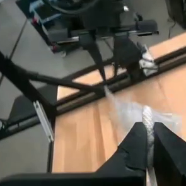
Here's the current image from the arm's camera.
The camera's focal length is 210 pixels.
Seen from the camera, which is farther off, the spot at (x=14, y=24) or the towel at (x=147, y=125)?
the spot at (x=14, y=24)

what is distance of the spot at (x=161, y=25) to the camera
about 8.4 ft

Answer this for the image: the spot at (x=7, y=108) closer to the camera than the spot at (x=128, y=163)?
no

